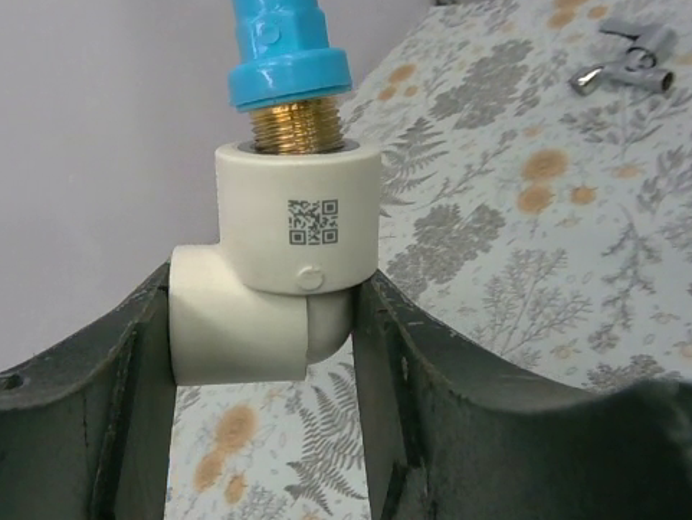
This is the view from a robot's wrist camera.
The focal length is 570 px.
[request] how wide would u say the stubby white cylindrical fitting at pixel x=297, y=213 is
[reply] ~35 mm
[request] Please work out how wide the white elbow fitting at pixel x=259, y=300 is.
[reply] ~46 mm
